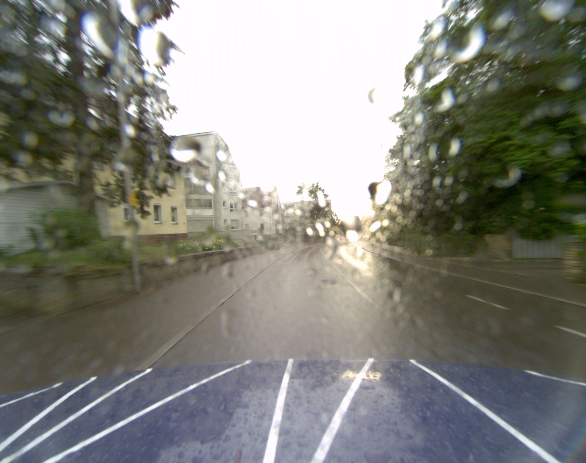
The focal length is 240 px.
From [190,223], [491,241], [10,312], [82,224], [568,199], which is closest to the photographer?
[10,312]

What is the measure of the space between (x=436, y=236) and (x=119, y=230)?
64.5 feet

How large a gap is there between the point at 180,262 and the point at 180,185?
44.1ft

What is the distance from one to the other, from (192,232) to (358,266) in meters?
21.2

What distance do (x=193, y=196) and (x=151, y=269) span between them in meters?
25.6

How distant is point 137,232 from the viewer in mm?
15451

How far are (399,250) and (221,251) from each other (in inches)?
547

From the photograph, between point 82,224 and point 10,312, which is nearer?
point 10,312

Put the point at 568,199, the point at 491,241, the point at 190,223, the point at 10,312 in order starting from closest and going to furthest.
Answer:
the point at 10,312
the point at 568,199
the point at 491,241
the point at 190,223

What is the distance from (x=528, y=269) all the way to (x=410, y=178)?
934 centimetres

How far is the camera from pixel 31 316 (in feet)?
14.7

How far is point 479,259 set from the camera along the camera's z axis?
40.7 feet

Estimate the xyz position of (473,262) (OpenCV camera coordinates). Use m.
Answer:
(8.99, 1.54, 11.79)

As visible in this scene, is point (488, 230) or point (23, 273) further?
point (488, 230)

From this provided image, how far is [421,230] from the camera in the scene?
50.4 ft

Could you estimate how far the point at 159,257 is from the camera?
7.90 metres

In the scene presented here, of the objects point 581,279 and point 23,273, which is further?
point 581,279

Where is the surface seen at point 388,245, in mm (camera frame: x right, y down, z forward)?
(9440, 1416, 23280)

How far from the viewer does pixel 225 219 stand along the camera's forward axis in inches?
1386

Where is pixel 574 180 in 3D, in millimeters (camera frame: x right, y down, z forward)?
(15102, -2686, 12882)

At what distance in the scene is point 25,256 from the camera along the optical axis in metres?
6.37

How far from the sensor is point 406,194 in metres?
15.7

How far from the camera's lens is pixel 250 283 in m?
8.75
